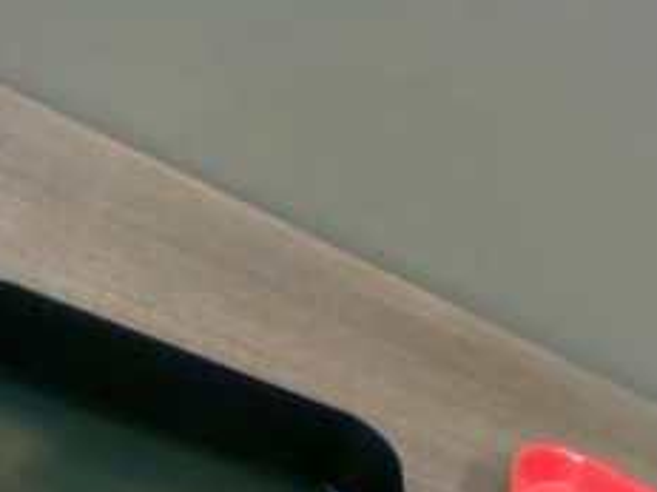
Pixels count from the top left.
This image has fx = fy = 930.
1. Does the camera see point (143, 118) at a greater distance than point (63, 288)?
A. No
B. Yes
B. Yes
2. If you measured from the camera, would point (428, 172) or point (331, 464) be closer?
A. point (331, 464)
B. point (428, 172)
A. point (331, 464)
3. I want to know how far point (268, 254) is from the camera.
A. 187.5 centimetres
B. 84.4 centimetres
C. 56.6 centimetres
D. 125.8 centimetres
C. 56.6 centimetres
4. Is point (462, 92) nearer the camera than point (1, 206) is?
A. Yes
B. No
B. No
